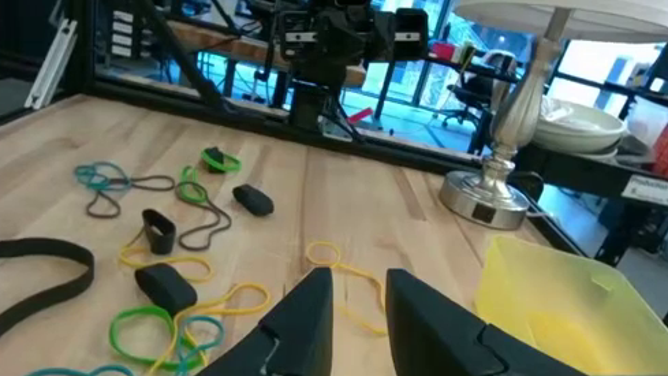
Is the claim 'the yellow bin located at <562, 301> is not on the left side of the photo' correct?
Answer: Yes.
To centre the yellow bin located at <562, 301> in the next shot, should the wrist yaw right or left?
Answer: Right.
